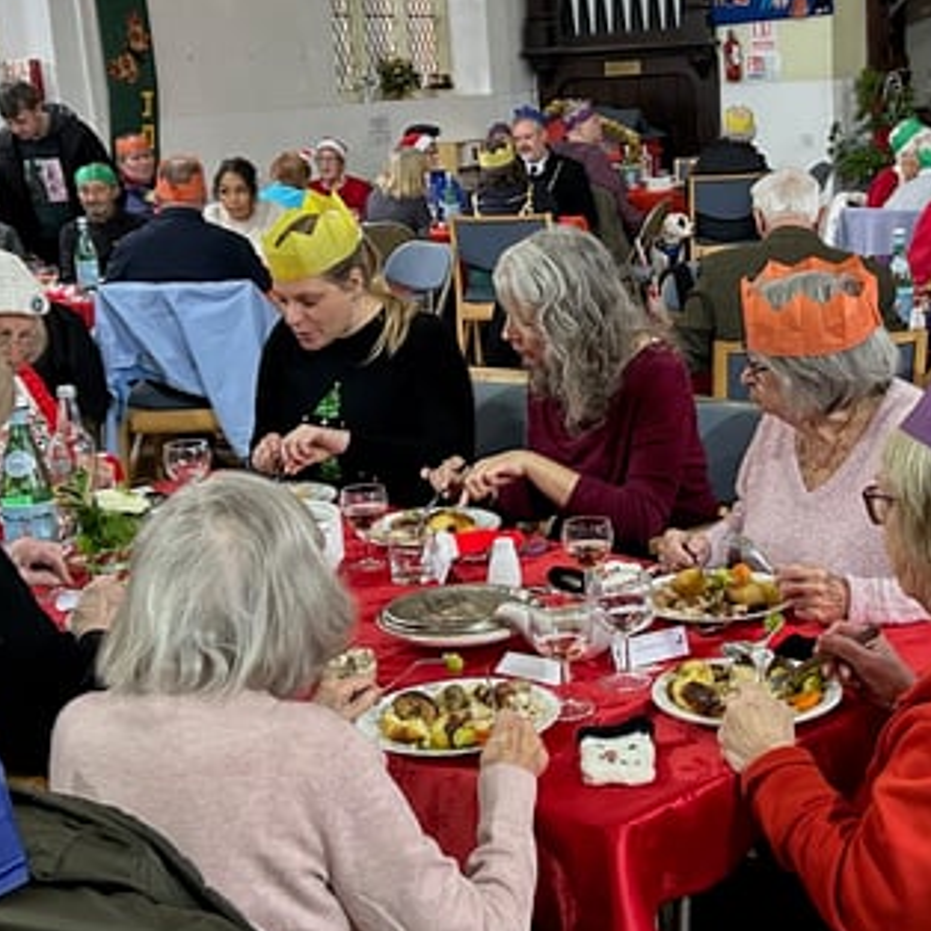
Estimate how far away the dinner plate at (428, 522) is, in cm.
268.9
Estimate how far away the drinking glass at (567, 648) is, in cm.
213.1
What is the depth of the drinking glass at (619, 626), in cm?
220.8
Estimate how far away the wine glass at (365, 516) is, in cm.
283.4
